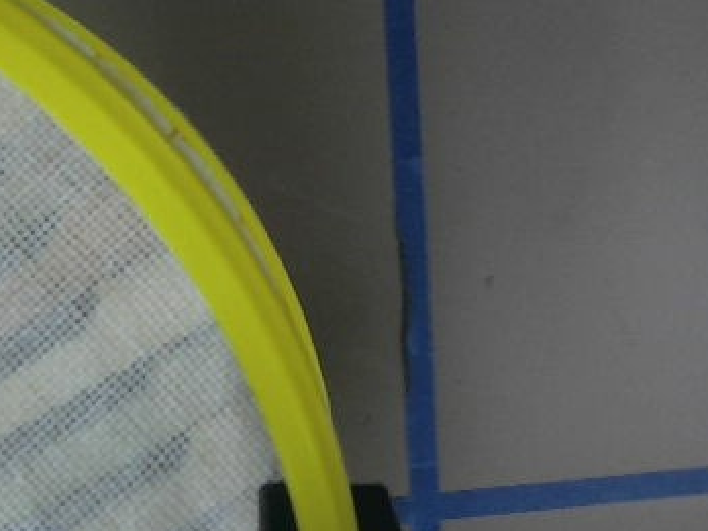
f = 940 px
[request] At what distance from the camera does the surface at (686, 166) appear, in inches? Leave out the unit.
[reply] 12.5
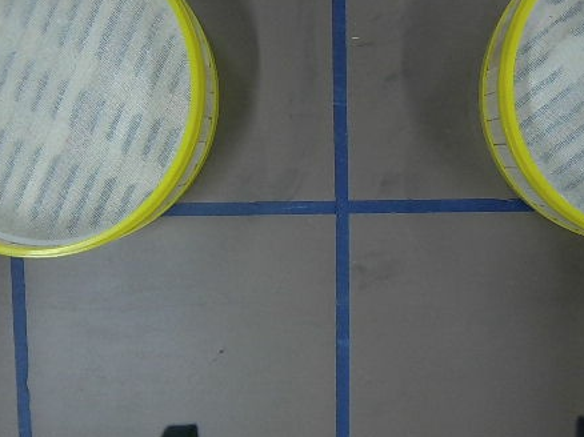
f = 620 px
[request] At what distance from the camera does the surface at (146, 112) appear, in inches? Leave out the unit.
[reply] 16.8
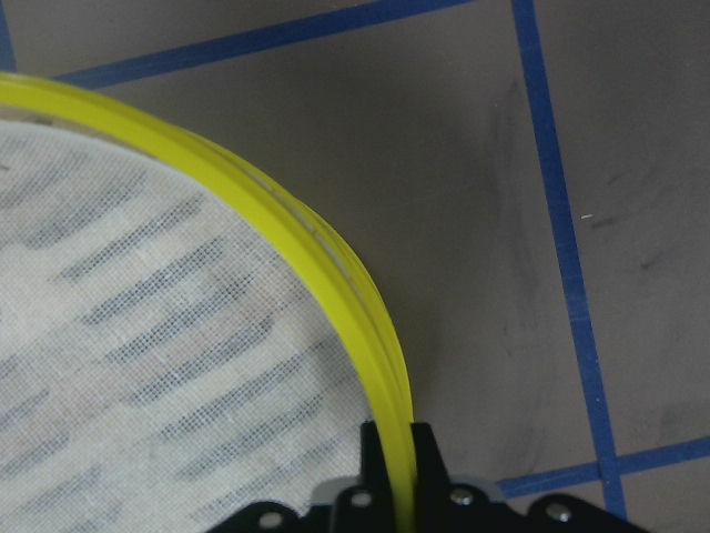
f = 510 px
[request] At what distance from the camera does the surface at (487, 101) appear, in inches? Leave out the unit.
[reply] 9.3
